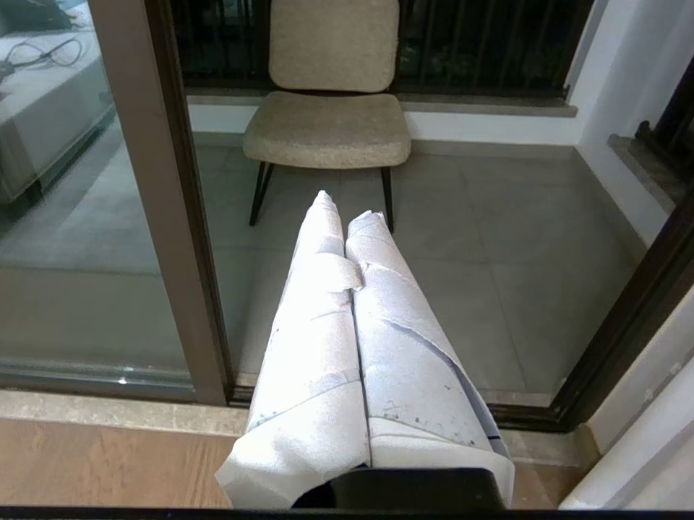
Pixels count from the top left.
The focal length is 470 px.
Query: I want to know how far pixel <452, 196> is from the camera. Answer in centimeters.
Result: Close to 208.8 cm.
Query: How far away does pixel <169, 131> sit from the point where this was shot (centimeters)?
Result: Maybe 74.5 cm.
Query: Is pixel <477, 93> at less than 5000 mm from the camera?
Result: yes
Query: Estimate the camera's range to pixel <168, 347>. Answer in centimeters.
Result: I'd estimate 115.8 cm.
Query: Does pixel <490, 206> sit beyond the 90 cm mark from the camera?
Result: yes
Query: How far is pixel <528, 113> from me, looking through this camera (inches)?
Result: The depth is 90.3 in.
